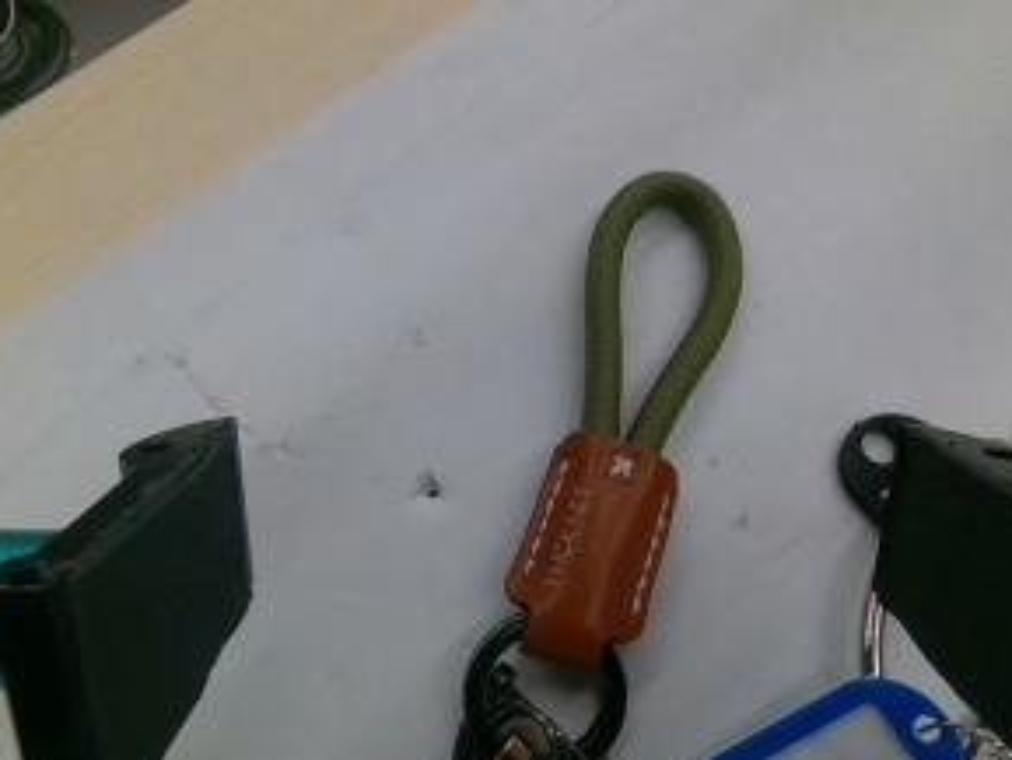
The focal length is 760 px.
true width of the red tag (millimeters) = 23
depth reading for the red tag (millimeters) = 125
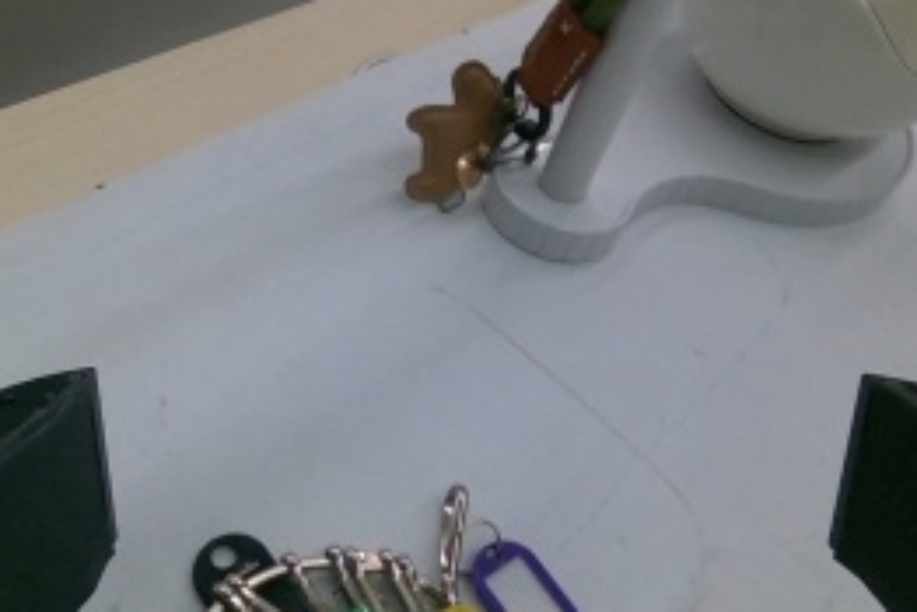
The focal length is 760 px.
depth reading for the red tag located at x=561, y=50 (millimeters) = 250
